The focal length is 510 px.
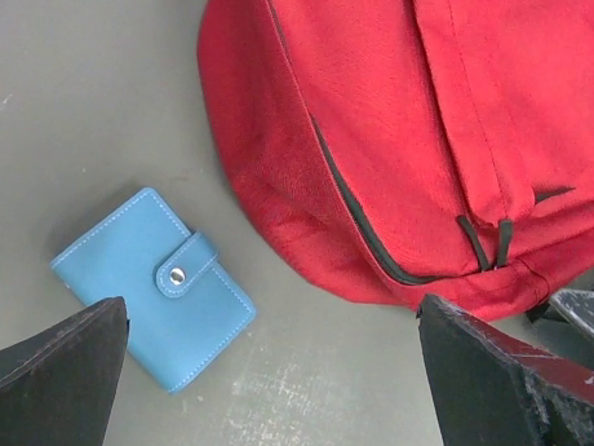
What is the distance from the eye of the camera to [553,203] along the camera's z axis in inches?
15.98

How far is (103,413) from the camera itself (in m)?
0.125

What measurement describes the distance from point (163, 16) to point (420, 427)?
342 mm

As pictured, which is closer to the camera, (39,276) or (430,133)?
(39,276)

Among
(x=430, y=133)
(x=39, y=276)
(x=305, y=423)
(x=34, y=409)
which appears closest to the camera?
(x=34, y=409)

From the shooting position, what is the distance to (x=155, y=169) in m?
0.319

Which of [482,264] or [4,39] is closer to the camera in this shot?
[4,39]

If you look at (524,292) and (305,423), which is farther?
(524,292)

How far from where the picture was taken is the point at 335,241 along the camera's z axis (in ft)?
1.092

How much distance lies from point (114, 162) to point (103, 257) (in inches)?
2.57

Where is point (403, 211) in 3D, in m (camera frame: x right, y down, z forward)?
(0.074, -0.008, 0.358)

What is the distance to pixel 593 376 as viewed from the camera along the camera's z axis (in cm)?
8.9

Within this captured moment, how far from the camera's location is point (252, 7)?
0.950 feet

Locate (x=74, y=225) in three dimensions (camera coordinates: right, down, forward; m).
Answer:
(-0.133, 0.002, 0.294)

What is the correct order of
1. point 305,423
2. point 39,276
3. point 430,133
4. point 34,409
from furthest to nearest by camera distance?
1. point 430,133
2. point 305,423
3. point 39,276
4. point 34,409

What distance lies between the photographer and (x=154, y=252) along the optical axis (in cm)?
29.1

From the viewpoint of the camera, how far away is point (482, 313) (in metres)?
0.372

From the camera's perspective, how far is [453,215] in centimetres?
39.1

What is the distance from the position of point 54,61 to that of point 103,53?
30 mm

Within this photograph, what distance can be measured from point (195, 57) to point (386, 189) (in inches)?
6.20

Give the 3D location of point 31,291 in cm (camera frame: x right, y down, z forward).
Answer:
(-15.3, 3.9, 27.9)

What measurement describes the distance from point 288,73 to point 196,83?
0.096 m

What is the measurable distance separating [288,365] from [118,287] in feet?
0.414
